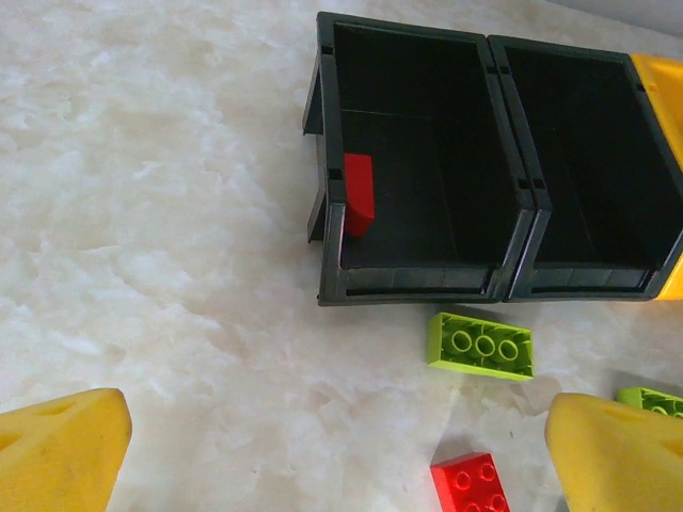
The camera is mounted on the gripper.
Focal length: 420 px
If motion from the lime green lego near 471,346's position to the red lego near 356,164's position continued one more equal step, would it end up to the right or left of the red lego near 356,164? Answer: Left.
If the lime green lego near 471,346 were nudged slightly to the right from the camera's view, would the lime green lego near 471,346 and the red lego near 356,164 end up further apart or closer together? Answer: Further apart.
